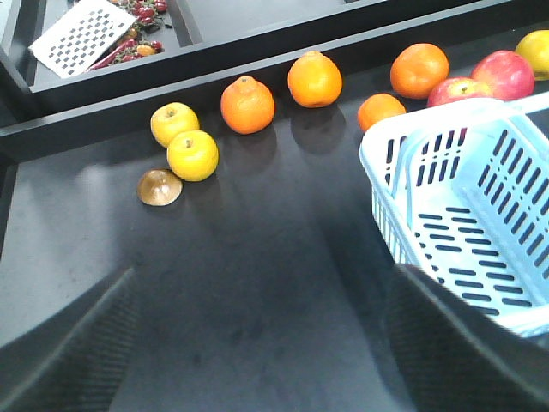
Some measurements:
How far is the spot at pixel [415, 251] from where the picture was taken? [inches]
15.9in
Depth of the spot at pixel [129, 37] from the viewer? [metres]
0.959m
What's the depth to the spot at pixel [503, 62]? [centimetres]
64.6cm
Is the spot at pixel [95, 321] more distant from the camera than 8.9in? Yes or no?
no
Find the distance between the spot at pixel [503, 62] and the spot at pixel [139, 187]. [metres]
0.593m
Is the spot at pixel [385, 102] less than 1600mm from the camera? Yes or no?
yes
